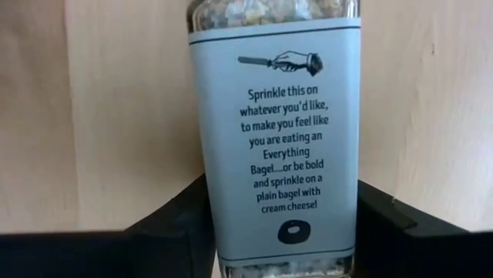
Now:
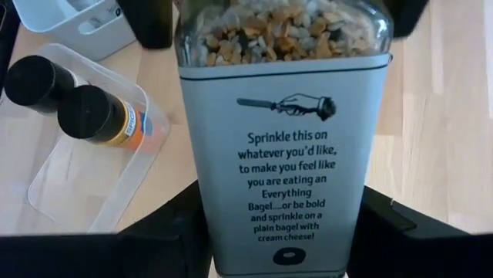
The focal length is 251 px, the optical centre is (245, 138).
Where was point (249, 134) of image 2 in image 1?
moved
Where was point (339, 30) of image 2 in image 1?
out of view
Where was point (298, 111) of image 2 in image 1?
moved
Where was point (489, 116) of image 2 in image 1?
out of view
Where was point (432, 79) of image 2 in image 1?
out of view
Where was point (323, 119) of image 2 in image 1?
moved
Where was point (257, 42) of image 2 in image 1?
moved
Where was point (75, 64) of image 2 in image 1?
out of view
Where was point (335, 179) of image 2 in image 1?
moved
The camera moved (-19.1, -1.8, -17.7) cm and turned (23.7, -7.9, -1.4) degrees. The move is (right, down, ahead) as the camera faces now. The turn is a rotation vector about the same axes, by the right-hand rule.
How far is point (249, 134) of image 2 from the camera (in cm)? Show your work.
In image 1: it moved, so can't triangulate
Depth ~ 5.7 cm
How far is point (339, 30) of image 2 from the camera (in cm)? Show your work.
In image 1: out of view, so can't triangulate
Depth ~ 4.9 cm
